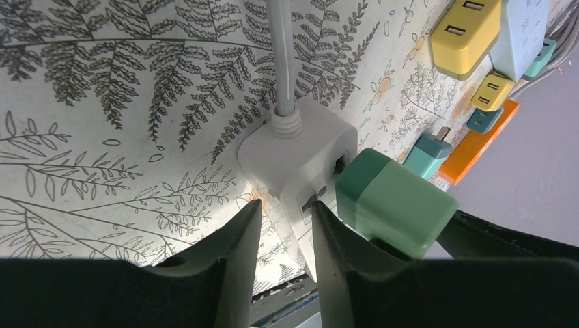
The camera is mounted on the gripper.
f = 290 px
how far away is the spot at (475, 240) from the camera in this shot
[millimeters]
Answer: Estimated at 129 mm.
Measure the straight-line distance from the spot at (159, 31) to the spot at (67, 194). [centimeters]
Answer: It comes to 5.9 cm.
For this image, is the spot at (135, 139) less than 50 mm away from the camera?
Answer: nope
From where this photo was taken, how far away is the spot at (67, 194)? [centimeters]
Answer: Around 9.3 cm.
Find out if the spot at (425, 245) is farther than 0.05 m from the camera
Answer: yep
